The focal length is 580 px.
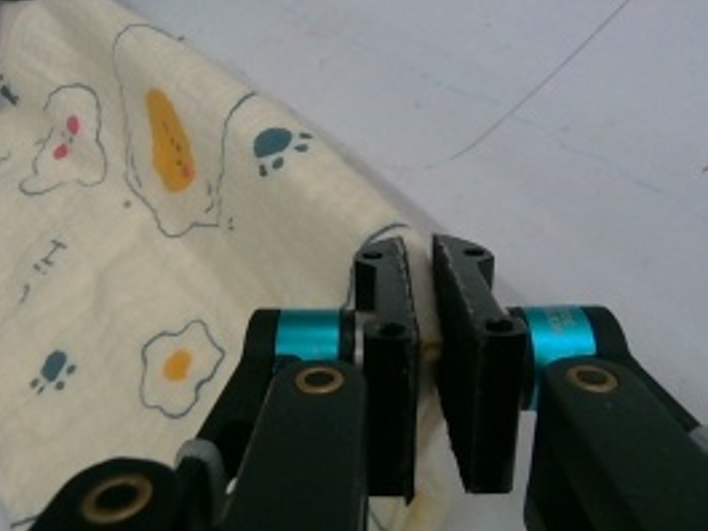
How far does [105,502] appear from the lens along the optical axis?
0.182 feet

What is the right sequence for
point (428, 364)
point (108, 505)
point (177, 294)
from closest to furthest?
point (108, 505), point (428, 364), point (177, 294)

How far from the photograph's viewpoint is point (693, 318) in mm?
125

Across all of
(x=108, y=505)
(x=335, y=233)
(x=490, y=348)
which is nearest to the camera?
(x=108, y=505)

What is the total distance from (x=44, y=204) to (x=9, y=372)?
7.7cm

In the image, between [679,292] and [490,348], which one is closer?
[490,348]

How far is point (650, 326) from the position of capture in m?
0.128

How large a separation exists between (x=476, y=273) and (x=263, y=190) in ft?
0.299

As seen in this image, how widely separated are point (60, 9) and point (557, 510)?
0.933 feet

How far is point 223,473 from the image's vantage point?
0.069 meters

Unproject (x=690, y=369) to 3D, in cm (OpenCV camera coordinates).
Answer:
(7.1, 2.2, 12.1)

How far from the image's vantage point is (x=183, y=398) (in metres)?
0.165

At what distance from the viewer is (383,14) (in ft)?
0.731

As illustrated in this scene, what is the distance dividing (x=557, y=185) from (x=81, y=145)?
0.197m

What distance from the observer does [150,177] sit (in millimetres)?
216

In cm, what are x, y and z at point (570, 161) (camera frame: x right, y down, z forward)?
(5.9, -2.8, 15.8)

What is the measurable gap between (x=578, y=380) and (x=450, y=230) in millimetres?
95

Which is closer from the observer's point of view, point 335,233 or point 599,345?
point 599,345

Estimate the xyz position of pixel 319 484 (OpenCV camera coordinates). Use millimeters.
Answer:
(-3, 20, 53)

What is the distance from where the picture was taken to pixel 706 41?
0.161 m

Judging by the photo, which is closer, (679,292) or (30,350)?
(679,292)

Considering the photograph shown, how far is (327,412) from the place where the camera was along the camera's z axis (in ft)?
0.207
